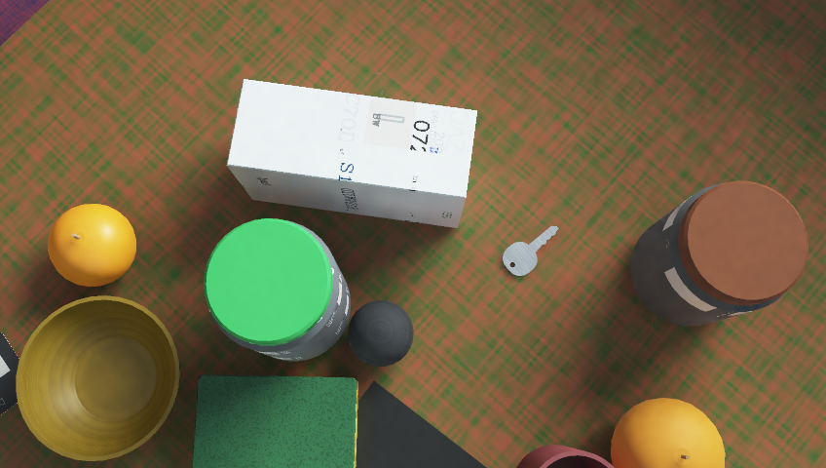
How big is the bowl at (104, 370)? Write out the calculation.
True span: about 11.4 cm
Edges: (37, 438), (157, 318)
Span in pixels = sqrt((157 - 37)^2 + (438 - 318)^2) = 170 px
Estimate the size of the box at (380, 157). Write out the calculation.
True span: about 16.1 cm
Edges: (232, 137), (469, 169)
Span in pixels = sqrt((469 - 232)^2 + (169 - 137)^2) = 239 px
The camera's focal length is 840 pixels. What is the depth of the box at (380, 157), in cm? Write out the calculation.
Depth = focal length * true span / span in pixels = 840 * 16.1 / 239 = 56.6 cm
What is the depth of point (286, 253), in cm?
51.7
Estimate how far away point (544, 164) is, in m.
0.671
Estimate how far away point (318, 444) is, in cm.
60.0
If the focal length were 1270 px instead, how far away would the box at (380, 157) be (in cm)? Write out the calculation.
Depth = focal length * true span / span in pixels = 1270 * 16.1 / 239 = 85.6 cm
